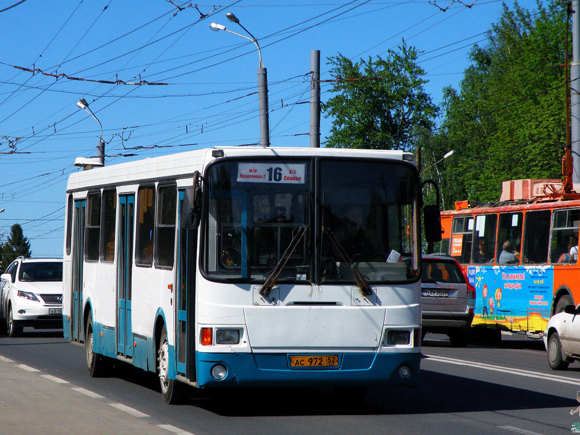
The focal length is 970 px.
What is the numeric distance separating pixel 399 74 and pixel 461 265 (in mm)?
46579

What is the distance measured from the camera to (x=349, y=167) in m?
9.76

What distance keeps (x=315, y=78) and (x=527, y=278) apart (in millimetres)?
6788

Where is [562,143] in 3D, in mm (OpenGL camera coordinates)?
(14471, 3943, -51829)

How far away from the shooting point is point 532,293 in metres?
20.1

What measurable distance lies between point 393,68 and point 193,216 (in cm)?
6142

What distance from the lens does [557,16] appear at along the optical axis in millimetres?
56619

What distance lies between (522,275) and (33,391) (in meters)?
12.2

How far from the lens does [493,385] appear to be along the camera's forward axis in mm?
12645

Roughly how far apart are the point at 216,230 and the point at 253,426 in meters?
1.89

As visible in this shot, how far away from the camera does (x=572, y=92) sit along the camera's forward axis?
22.8m

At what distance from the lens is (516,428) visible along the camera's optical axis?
891 centimetres

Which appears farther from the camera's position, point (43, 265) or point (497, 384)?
point (43, 265)

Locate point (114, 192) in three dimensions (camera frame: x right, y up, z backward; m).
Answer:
(-2.30, 0.33, -12.76)

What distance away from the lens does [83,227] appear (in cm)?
1426

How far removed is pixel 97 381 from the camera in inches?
506

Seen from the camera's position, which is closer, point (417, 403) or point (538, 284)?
point (417, 403)

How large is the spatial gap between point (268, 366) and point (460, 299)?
440 inches

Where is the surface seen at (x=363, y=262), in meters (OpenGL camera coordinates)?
(0.72, -0.45, -9.62)

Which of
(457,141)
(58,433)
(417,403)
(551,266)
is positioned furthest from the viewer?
(457,141)

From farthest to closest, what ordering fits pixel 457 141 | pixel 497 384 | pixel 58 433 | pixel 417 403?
pixel 457 141, pixel 497 384, pixel 417 403, pixel 58 433

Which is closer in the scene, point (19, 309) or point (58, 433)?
point (58, 433)

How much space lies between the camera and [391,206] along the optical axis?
32.1 feet
